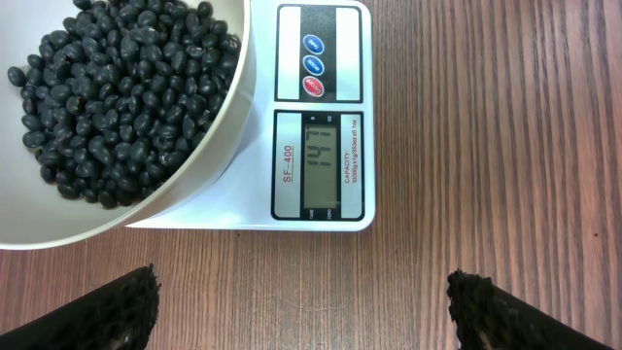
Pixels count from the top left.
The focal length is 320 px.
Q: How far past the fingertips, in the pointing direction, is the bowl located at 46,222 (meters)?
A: roughly 0.049 meters
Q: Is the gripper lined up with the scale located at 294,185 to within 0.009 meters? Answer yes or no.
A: no
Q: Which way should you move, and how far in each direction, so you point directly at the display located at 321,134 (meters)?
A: right by 0.006 meters and up by 0.009 meters
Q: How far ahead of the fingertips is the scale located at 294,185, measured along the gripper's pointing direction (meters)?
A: roughly 0.099 meters
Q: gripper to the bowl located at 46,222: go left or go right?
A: left
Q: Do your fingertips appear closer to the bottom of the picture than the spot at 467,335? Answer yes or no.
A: no
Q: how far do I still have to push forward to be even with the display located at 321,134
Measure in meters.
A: roughly 0.116 meters
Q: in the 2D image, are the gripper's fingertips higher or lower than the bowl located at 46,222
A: lower
